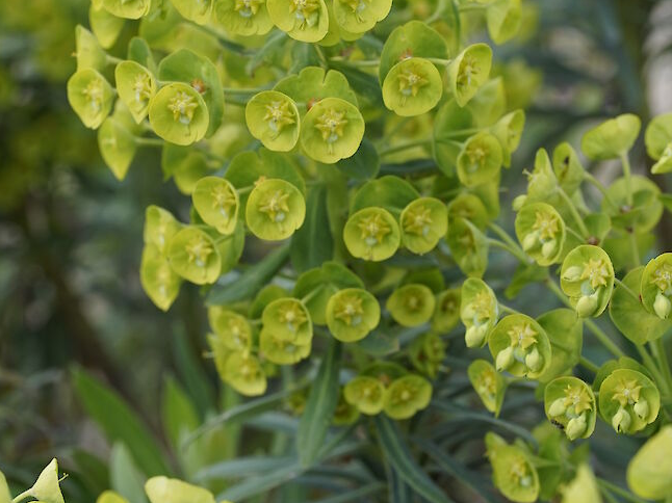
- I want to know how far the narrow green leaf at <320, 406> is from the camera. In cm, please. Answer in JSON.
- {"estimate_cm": 47.4}
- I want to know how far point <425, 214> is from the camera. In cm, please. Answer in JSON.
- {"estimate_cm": 45.6}
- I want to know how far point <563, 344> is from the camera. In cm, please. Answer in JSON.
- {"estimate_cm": 43.5}
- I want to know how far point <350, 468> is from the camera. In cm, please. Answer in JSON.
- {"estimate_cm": 53.0}
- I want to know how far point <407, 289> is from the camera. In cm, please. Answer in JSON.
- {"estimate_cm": 46.9}
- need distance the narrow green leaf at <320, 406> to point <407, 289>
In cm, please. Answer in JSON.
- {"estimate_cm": 3.7}
